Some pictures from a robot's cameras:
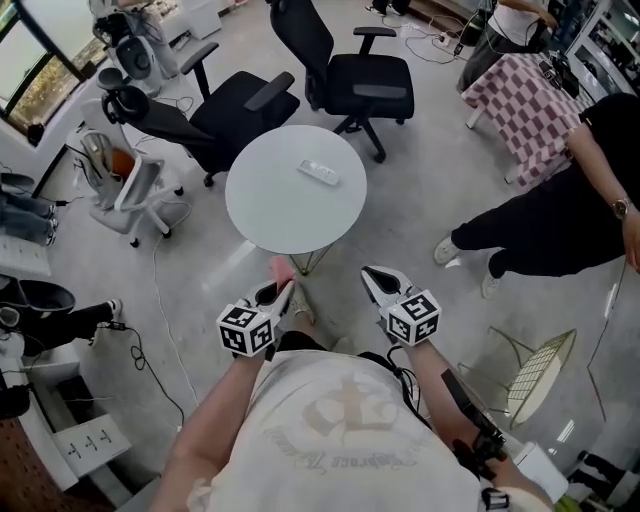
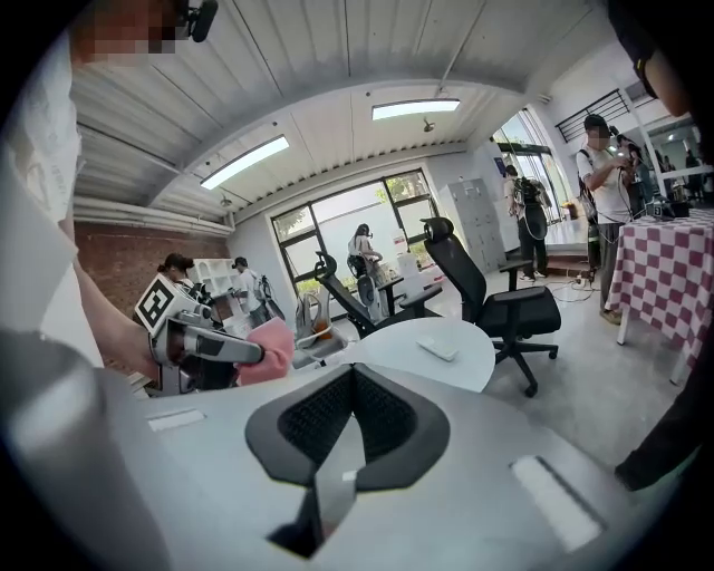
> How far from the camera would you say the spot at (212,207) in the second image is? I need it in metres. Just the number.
2.52
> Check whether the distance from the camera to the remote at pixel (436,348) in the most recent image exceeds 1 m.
no
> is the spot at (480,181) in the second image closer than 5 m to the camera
yes
